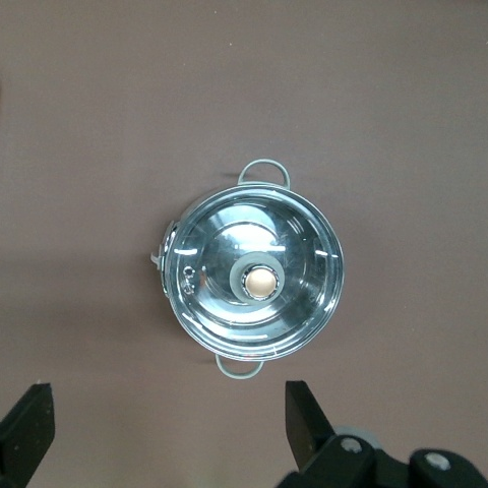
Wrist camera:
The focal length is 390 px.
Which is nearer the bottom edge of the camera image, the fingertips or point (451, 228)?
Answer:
the fingertips
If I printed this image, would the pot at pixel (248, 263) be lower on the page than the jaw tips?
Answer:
no
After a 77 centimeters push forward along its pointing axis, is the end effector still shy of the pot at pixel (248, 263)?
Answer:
no
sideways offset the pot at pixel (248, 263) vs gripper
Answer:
0.082 meters to the right
